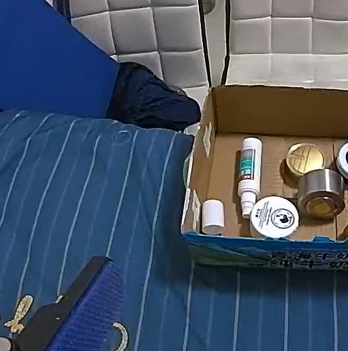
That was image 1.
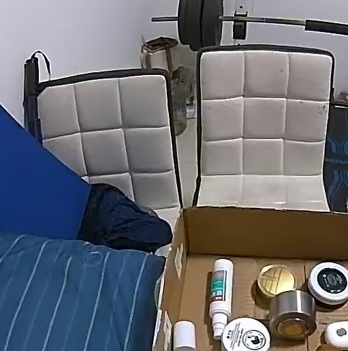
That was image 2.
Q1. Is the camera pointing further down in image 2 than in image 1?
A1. no

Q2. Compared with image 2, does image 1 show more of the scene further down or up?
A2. down

